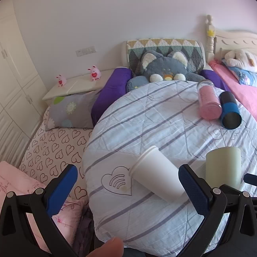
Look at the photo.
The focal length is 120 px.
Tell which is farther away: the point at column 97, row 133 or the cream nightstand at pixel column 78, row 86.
The cream nightstand at pixel column 78, row 86

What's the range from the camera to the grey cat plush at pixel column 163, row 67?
31.6 inches

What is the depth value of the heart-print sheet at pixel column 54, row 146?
36.3 inches

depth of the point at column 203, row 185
2.8 inches

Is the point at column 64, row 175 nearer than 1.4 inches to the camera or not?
No

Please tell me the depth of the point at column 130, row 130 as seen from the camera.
12.5 inches

